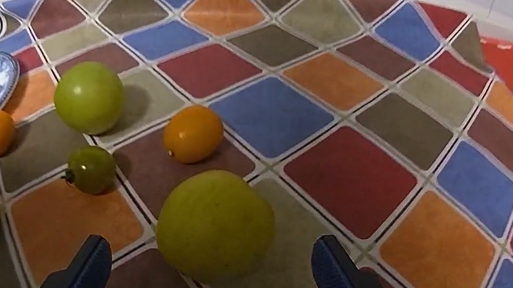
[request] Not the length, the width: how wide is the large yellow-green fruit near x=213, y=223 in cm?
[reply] 4.7 centimetres.
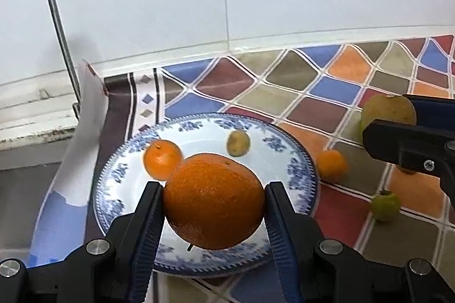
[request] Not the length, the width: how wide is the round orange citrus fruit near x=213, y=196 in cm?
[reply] 3.8 centimetres.
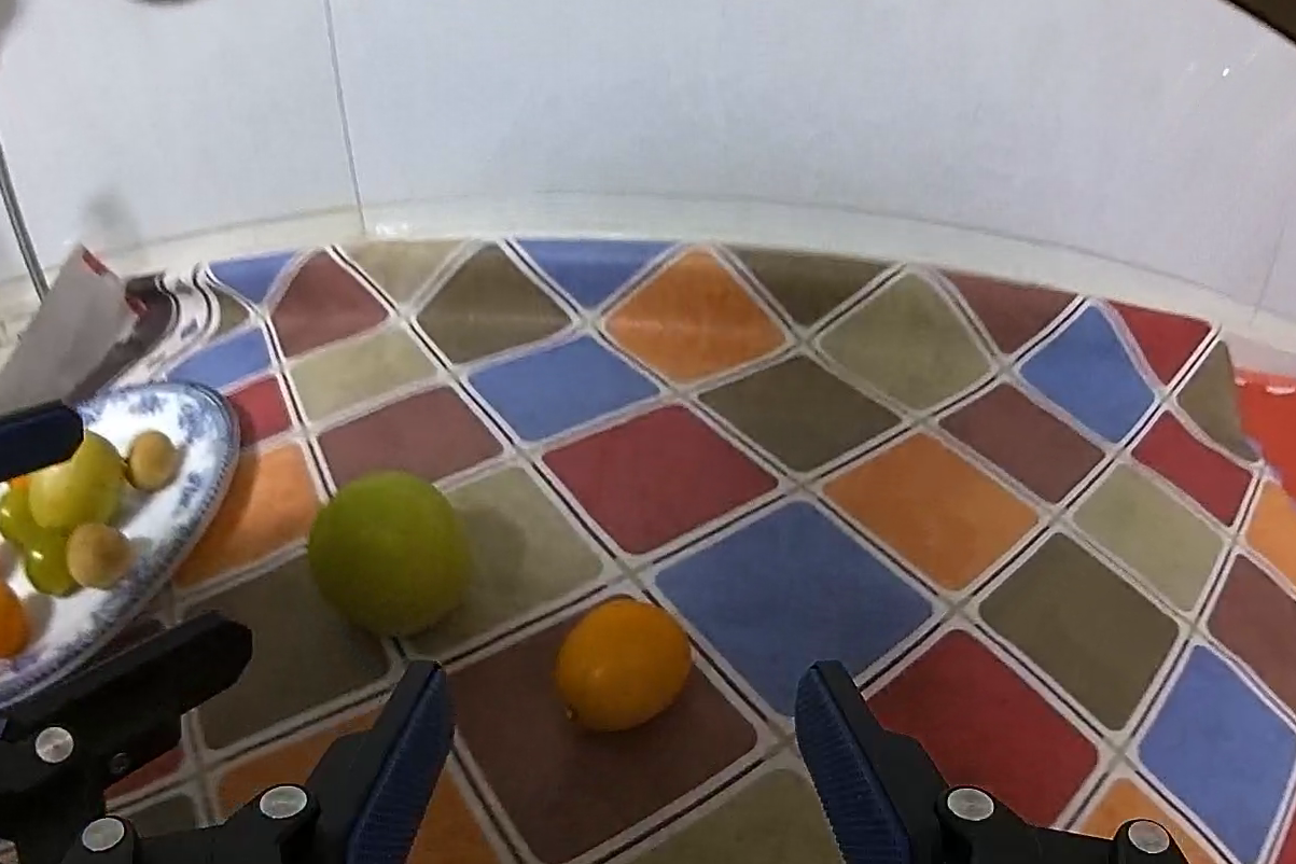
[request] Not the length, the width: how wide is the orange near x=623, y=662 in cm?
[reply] 3.7 centimetres.
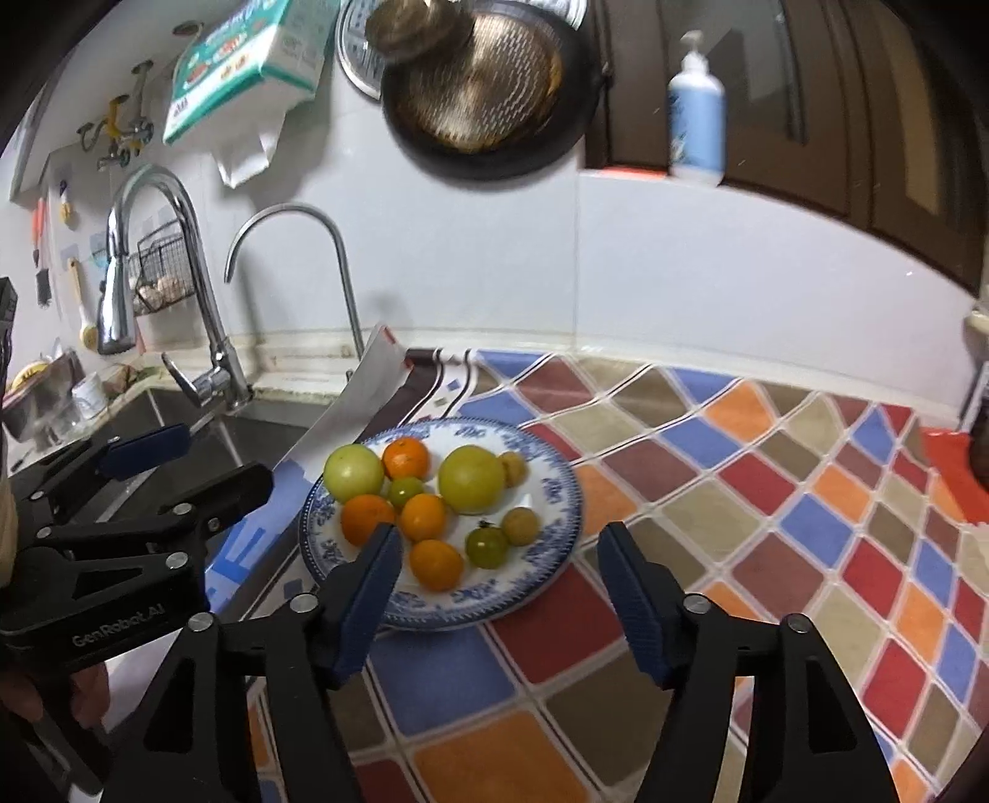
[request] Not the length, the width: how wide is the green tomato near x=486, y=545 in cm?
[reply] 2.7 centimetres.
